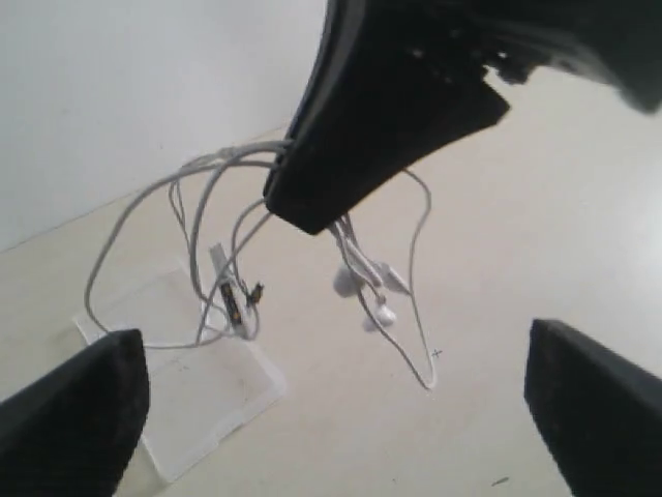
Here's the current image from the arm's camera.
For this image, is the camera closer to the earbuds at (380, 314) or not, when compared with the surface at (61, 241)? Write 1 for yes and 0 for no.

1

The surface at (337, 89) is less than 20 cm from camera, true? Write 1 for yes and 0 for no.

1

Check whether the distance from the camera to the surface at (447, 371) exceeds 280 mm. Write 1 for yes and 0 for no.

1

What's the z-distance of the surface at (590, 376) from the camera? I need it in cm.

about 9.4 cm

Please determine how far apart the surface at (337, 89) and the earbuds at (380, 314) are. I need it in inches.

about 15.0 in

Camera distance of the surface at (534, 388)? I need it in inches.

about 4.5 in

